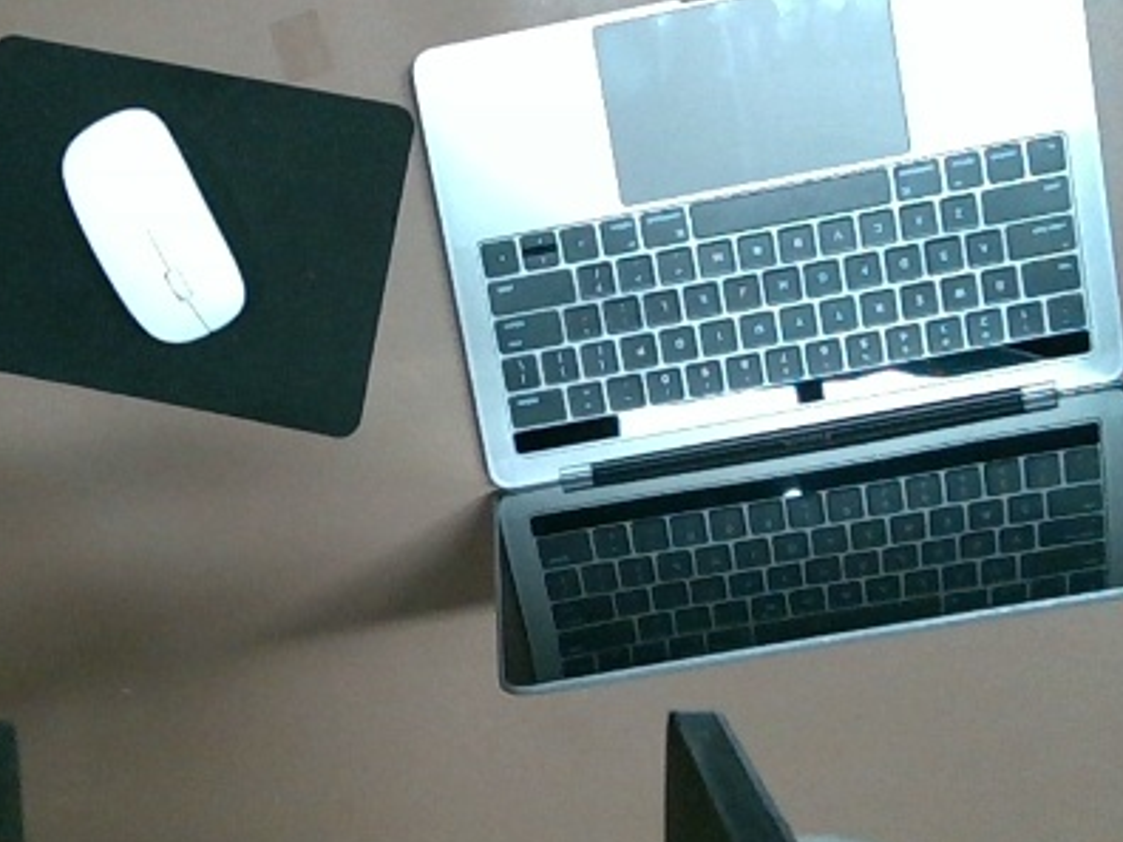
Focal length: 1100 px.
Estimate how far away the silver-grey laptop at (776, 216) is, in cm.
50.3
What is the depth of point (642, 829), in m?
0.552
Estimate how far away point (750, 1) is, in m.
0.497
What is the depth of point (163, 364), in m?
0.535
